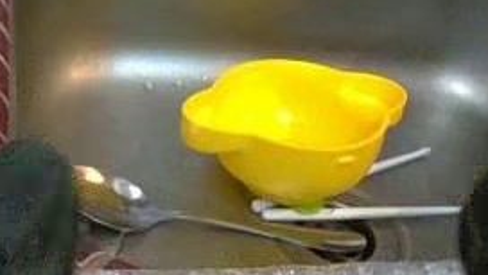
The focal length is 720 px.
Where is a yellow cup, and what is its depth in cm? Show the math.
Pixel: (291, 121)
Endpoints: (181, 111), (382, 150)
Size in pixels = sqrt((382 - 181)**2 + (150 - 111)**2) = 205 px
Actual size ~ 11.6 cm
Distance from the camera = focal length * actual size / size in pixels = 720 * 11.6 / 205 = 40.7 cm
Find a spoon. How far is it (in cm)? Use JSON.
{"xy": [180, 216], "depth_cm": 40.6}
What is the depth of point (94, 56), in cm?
45.7
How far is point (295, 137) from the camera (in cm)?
44.5
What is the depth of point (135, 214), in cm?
39.2
